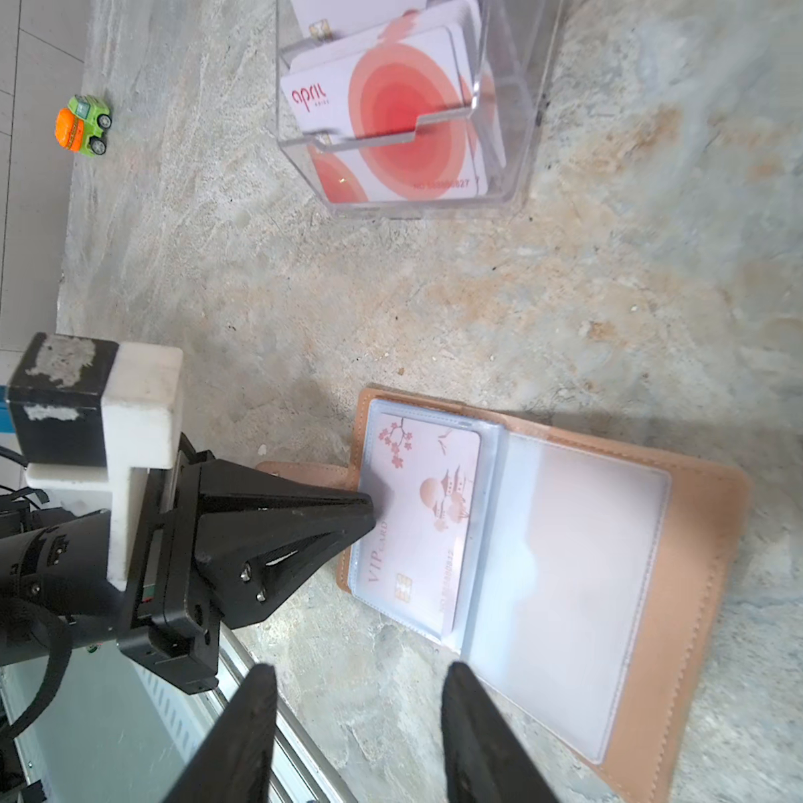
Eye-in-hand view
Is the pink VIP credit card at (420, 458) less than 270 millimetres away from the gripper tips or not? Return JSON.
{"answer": true}
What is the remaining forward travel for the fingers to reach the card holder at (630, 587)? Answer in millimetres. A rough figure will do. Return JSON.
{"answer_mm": 55}
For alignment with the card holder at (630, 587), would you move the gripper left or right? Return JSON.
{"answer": "right"}
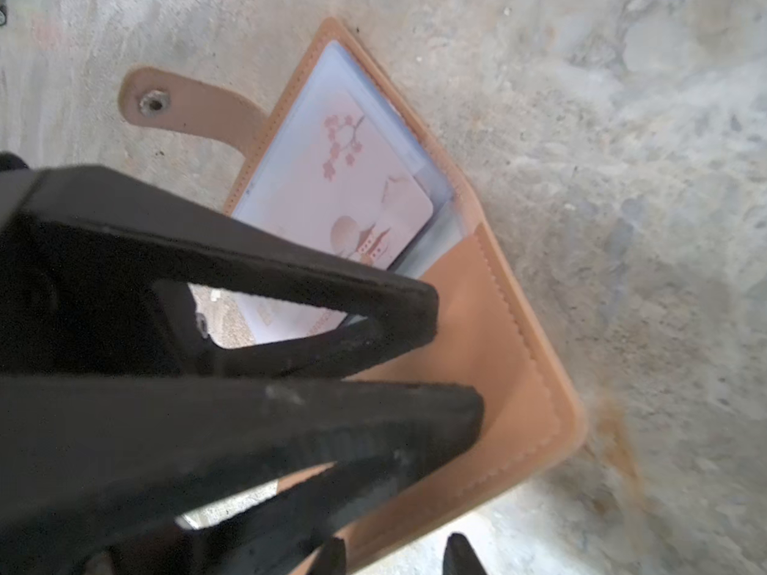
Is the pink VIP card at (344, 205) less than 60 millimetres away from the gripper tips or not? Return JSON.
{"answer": false}
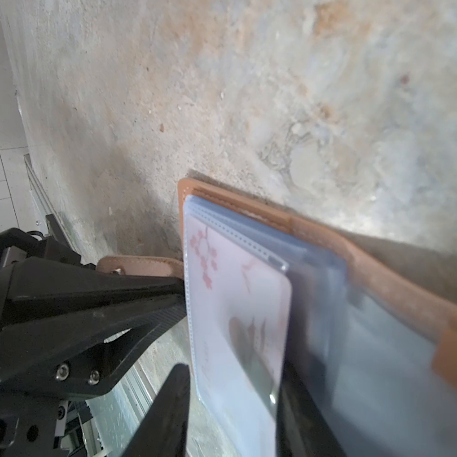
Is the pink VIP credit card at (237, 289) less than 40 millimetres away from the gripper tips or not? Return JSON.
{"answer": true}
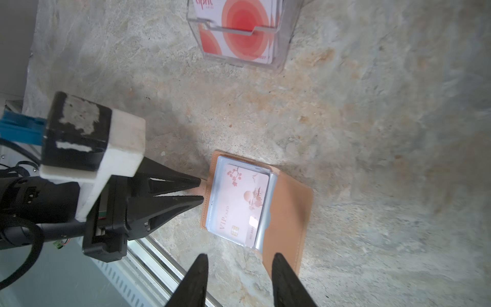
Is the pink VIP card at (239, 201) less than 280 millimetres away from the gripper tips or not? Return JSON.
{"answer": true}
